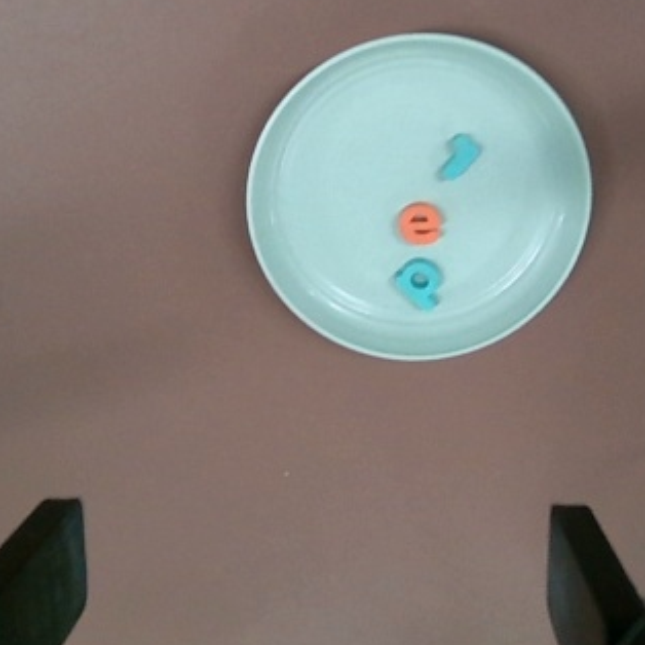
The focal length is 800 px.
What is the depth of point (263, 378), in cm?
52.5
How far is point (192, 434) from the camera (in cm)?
54.0
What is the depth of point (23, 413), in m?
0.53
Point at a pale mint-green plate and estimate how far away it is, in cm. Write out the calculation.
Position in the image: (352, 148)
Endpoints: (247, 196), (590, 196)
Span in the image = 590 - 247 = 343 px
Actual span ≈ 19.7 cm
Distance from the camera = focal length * actual span / span in the image = 800 * 19.7 / 343 = 45.9 cm
